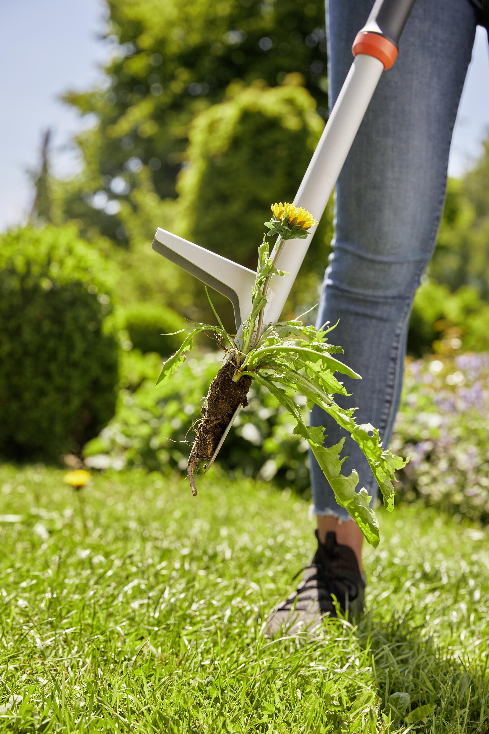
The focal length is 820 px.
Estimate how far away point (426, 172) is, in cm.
113.2
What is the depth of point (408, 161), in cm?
111.9
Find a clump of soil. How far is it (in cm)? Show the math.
Position in the image: (216, 415)
Edge pixels: (193, 493), (234, 364)
Span in the image = √((234 − 193)² + (493 − 364)²) = 135 px
Actual span ≈ 13.8 cm
Distance = focal length × actual span ÷ span in the image = 820 × 13.8 ÷ 135 = 83.8 cm
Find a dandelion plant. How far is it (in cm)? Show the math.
Position in the image: (288, 374)
Edge pixels: (259, 247), (373, 544)
Span in the image = √((373 − 259)² + (544 − 247)²) = 318 px
Actual span ≈ 32.1 cm
Distance = focal length × actual span ÷ span in the image = 820 × 32.1 ÷ 318 = 82.8 cm
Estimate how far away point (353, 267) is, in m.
1.141
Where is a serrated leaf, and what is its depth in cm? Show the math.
Position in the image: (331, 466)
Edge pixels: (257, 372), (378, 544)
Span in the image = √((378 − 257)² + (544 − 372)²) = 210 px
Actual span ≈ 21.1 cm
Distance = focal length × actual span ÷ span in the image = 820 × 21.1 ÷ 210 = 82.4 cm
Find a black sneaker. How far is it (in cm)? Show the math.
Position in the image: (322, 590)
Edge pixels: (272, 635), (355, 555)
Span in the image = √((355 − 272)² + (635 − 555)²) = 115 px
Actual span ≈ 15.4 cm
Distance = focal length × actual span ÷ span in the image = 820 × 15.4 ÷ 115 = 109.8 cm
